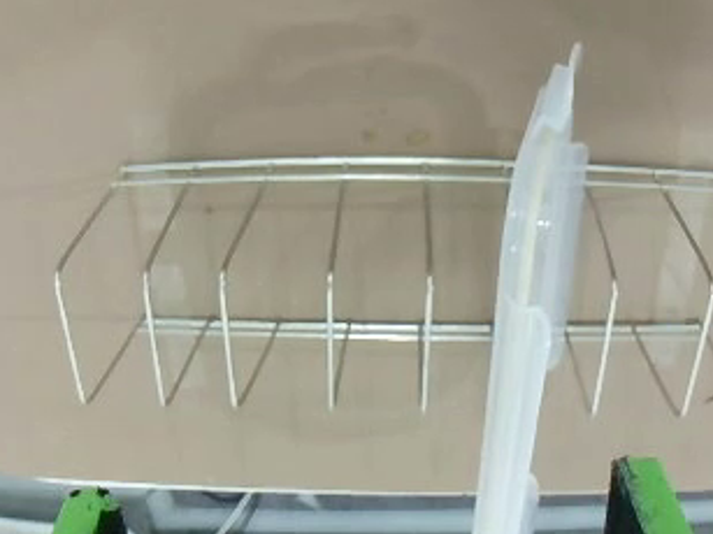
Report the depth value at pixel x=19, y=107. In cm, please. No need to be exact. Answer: 40 centimetres
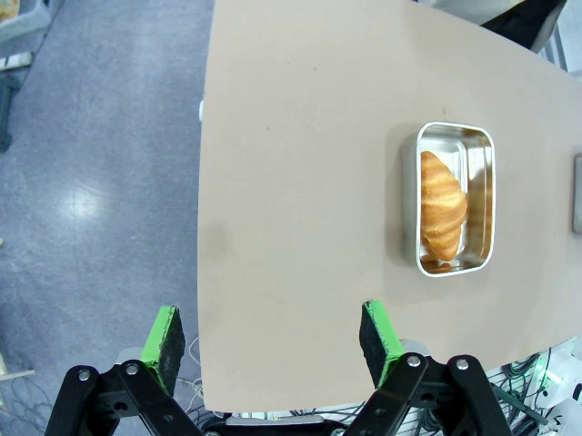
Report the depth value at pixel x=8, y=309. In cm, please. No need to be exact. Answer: 118 centimetres
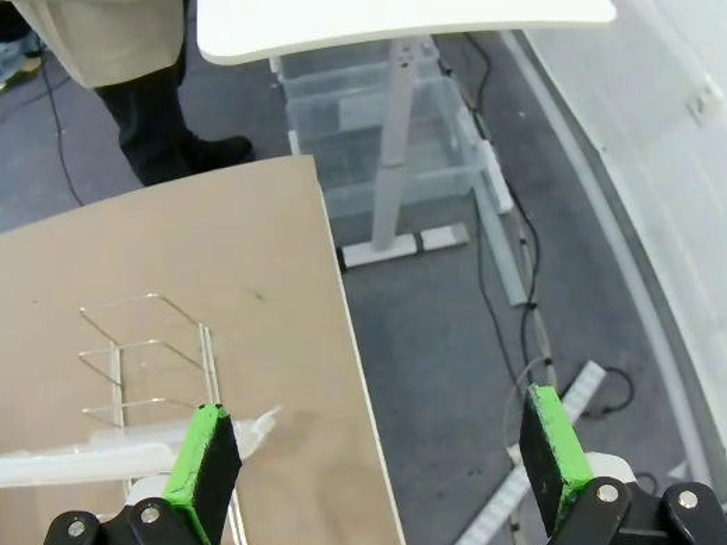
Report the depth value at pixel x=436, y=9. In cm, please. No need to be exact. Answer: 65 centimetres
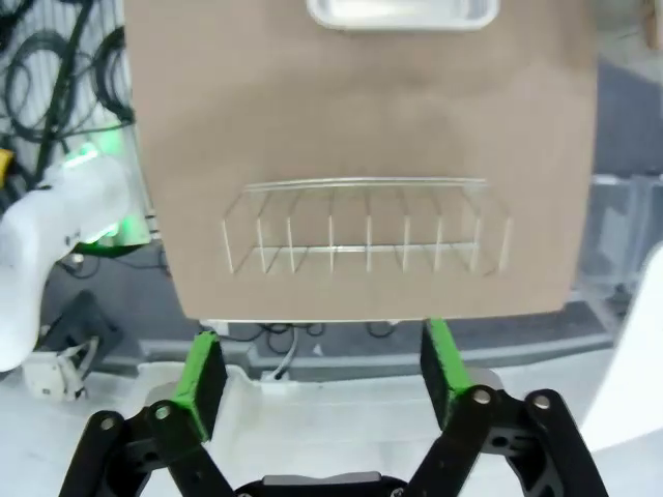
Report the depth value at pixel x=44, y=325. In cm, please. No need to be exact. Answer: 199 centimetres
